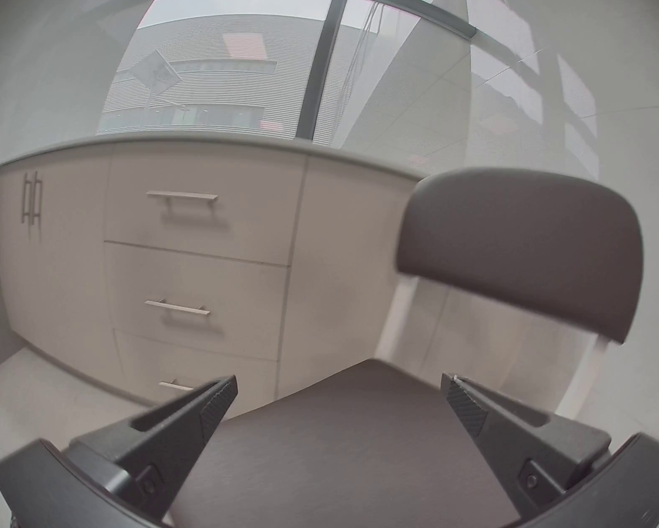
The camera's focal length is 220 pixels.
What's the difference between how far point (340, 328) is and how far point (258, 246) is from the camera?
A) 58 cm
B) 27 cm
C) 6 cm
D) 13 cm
C
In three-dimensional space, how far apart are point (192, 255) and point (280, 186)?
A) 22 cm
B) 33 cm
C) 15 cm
A
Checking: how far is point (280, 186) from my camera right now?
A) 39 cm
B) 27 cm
A
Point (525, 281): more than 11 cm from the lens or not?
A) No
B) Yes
B
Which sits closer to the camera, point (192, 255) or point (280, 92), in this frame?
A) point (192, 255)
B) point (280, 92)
A
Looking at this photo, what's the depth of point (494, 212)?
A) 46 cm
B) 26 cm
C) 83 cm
B
